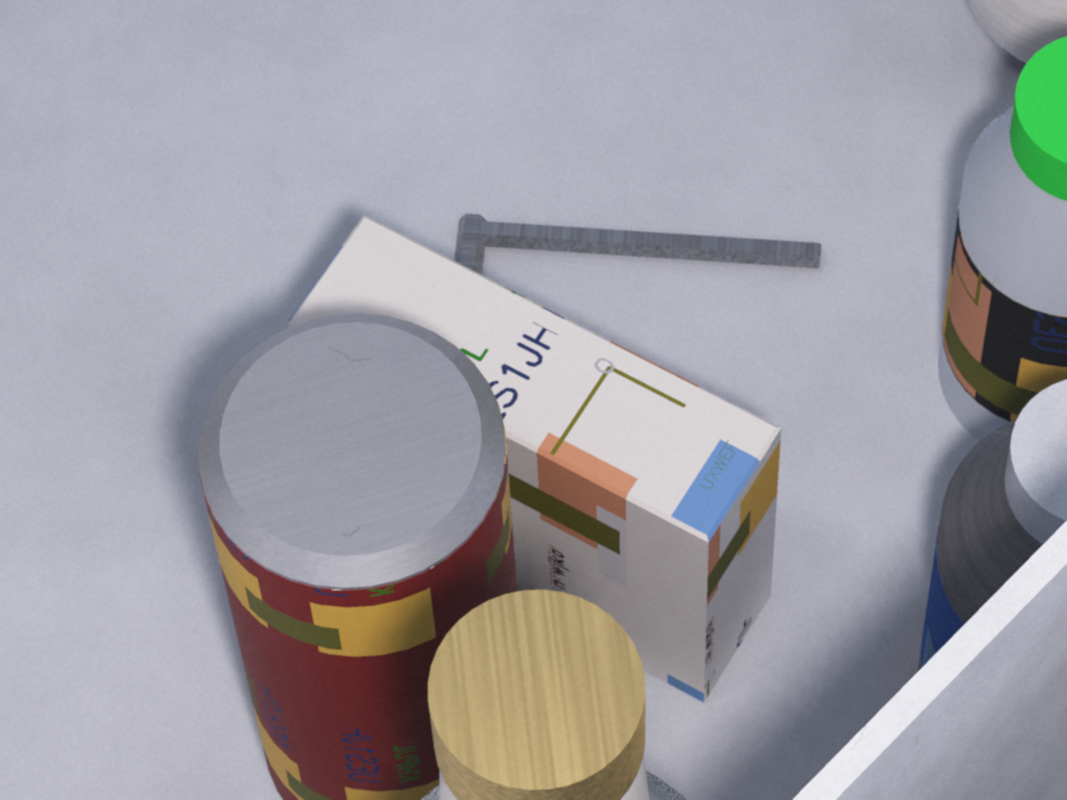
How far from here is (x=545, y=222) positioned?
2.727ft

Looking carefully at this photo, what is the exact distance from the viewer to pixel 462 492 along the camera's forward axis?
2.138ft

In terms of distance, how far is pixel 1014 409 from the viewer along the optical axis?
2.570 feet

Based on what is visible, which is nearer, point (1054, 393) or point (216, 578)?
point (1054, 393)

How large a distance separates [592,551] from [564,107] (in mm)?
138

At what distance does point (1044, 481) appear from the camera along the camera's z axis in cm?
68.1

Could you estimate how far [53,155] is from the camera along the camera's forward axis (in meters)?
0.843

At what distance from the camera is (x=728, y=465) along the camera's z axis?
28.23 inches

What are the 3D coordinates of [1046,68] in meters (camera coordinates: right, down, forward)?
(0.096, -0.062, 0.721)

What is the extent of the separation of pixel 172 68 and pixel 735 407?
19.1 centimetres

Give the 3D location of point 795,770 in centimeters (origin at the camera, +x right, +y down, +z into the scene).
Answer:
(5.2, 7.4, 77.0)

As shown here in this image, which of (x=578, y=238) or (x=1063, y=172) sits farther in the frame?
(x=578, y=238)

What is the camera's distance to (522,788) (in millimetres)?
522

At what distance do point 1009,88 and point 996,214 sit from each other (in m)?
0.113

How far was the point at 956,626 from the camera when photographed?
2.363 ft

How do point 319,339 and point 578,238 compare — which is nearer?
point 319,339

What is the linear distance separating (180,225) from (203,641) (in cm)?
9.9
